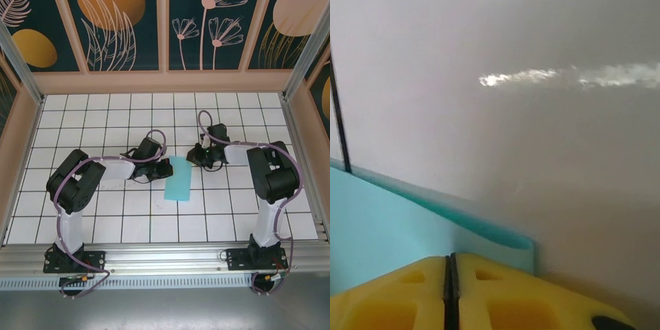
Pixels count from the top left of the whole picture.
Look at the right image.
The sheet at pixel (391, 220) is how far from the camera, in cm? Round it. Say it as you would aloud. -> eleven centimetres
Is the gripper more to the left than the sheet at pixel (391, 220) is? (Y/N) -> N
